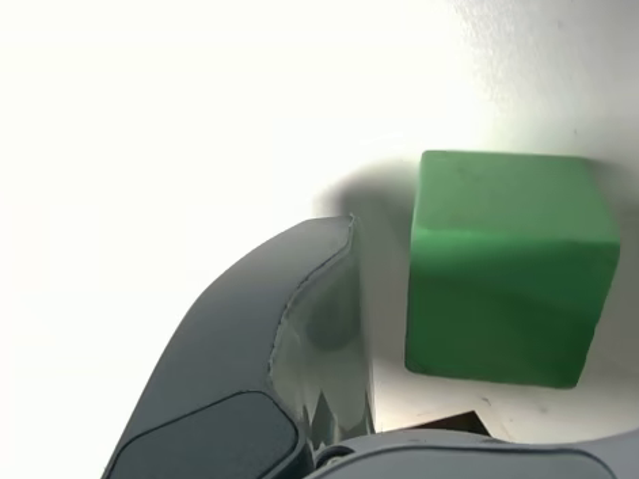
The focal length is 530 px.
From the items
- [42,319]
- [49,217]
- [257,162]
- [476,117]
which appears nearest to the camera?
[476,117]

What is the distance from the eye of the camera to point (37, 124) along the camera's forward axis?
15.8 centimetres

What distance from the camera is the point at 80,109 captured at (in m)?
0.152

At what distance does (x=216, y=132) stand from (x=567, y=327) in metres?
0.101

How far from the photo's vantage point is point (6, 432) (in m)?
0.252

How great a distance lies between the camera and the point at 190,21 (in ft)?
0.435

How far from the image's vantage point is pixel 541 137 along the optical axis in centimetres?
12.8

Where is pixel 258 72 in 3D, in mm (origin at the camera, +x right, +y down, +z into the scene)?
(-15, -41, 136)

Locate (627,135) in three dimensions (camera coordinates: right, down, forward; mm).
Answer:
(74, -25, 123)

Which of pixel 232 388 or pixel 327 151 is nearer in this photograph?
pixel 232 388

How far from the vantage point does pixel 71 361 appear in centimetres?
21.3

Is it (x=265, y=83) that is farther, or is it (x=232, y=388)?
(x=265, y=83)

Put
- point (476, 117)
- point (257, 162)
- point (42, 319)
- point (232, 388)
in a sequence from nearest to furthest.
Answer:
1. point (232, 388)
2. point (476, 117)
3. point (257, 162)
4. point (42, 319)

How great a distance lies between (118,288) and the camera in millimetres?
186

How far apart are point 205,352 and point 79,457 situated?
0.212 m

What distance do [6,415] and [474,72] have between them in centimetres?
24.6

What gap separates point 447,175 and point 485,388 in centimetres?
8.9

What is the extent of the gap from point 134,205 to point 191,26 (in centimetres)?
5.8

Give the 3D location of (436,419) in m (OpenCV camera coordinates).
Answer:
(0.043, 0.066, 0.188)

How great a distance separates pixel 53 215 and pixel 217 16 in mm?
87

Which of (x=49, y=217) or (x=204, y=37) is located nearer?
(x=204, y=37)

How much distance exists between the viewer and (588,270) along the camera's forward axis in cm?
9.6

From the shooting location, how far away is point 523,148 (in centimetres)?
13.0
